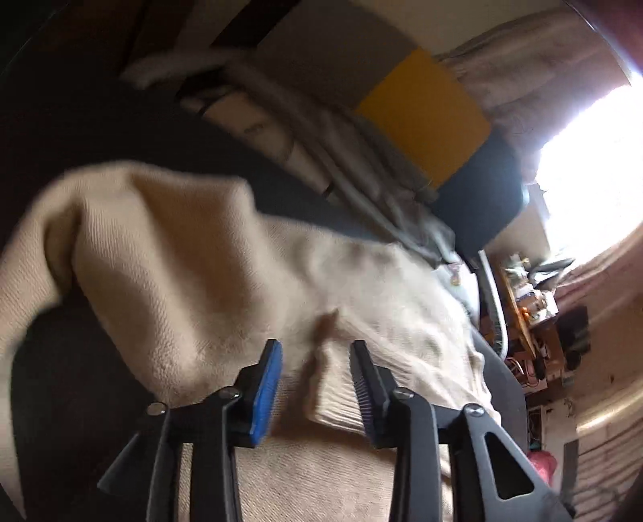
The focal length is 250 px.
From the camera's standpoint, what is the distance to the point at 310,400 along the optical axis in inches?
5.57

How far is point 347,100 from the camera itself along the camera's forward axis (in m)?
0.601

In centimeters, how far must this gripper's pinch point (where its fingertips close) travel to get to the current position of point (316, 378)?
3.7

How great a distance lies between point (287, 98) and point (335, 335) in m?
0.612

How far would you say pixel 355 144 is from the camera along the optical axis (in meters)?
0.597

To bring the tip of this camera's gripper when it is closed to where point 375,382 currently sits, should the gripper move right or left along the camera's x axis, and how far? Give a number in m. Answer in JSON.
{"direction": "right", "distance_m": 0.023}

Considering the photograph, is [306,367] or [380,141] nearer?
[306,367]

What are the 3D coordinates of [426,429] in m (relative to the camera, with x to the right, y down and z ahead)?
(0.033, 0.046, 0.061)

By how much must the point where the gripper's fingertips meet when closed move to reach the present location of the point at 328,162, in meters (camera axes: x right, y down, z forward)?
(0.026, -0.299, 0.386)

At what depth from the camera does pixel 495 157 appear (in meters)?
0.654

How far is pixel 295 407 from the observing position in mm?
140

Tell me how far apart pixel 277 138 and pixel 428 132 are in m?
0.501

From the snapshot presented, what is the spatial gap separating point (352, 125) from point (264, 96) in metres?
0.270

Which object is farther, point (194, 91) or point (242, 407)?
point (194, 91)

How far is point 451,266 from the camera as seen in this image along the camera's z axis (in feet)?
2.501

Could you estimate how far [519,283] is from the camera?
1.096m

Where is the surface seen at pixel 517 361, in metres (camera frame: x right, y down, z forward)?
(1.256, 0.513, 1.128)

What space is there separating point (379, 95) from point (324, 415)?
797 millimetres

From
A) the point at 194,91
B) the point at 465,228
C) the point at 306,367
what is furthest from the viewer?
the point at 465,228

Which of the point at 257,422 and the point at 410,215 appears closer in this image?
the point at 257,422

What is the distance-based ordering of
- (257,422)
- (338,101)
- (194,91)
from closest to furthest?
(257,422) → (194,91) → (338,101)

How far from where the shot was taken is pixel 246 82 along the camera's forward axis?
45.8 centimetres

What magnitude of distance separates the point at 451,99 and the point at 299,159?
0.567 meters

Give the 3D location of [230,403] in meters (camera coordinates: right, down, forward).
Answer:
(-0.027, 0.039, 0.069)

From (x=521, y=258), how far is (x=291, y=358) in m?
1.701

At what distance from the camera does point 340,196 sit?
0.530 metres

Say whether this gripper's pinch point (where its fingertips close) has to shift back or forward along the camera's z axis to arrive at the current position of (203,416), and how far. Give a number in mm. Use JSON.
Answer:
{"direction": "back", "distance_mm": 70}
